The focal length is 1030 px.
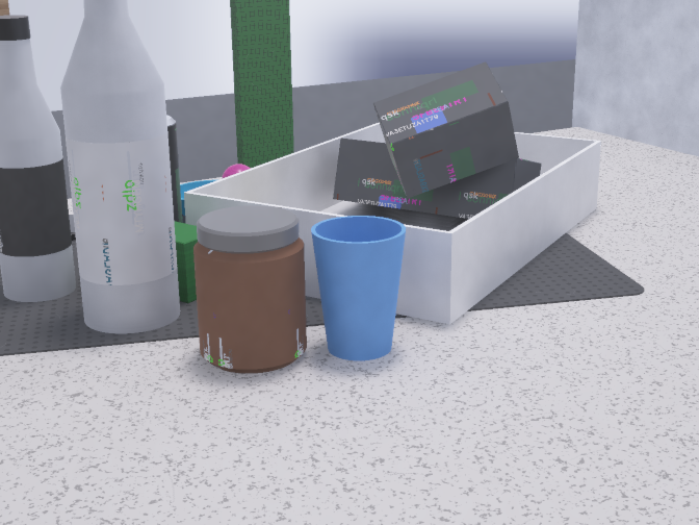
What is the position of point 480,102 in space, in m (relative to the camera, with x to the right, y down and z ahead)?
(0.120, -0.146, 0.942)

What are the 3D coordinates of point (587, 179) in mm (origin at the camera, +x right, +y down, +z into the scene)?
(249, -87, 1075)

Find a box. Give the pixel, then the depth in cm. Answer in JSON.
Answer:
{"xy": [447, 129], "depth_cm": 94.1}

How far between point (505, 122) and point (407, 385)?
1.107ft

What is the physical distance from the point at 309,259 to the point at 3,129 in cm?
26.6

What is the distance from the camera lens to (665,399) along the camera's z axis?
68.6cm

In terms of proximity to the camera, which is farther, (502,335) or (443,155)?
(443,155)

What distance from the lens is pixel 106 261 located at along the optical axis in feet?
2.575

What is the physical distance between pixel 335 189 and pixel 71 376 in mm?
422

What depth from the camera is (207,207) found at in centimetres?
90.4

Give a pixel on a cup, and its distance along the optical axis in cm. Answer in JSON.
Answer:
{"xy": [359, 282], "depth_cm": 72.5}

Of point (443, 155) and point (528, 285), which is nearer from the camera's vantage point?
point (528, 285)

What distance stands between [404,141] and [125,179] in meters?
0.281

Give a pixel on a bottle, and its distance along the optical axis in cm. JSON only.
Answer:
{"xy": [26, 173], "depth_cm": 83.6}

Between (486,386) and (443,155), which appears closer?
(486,386)

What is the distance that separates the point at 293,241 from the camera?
72.2 cm

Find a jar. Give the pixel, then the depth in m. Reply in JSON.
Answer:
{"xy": [250, 289], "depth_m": 0.708}

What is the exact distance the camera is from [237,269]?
0.703 metres

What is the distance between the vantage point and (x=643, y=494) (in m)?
0.575

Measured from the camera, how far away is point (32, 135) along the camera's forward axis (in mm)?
831

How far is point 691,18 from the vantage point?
1329 mm
